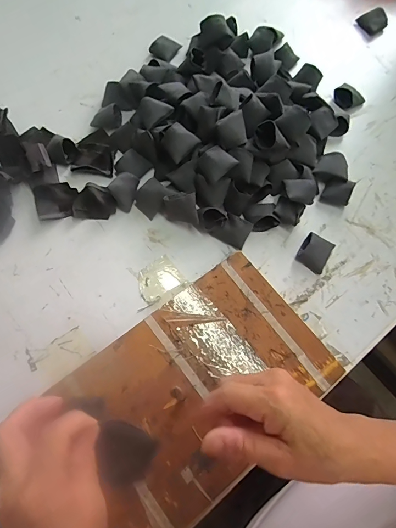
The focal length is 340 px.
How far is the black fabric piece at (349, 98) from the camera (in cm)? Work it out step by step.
Endpoints: (338, 86), (355, 107)
Physical size ≈ 4.0 cm
Apparent size = √((355 − 338)² + (107 − 86)²) = 27 px
Distance = focal length × physical size ÷ apparent size = 340 × 4.0 ÷ 27 = 50.4 cm
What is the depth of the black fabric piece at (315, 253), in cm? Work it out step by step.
Endpoints: (324, 238), (307, 268)
Physical size ≈ 4.1 cm
Apparent size = √((324 − 307)² + (268 − 238)²) = 34 px
Distance = focal length × physical size ÷ apparent size = 340 × 4.1 ÷ 34 = 41.0 cm
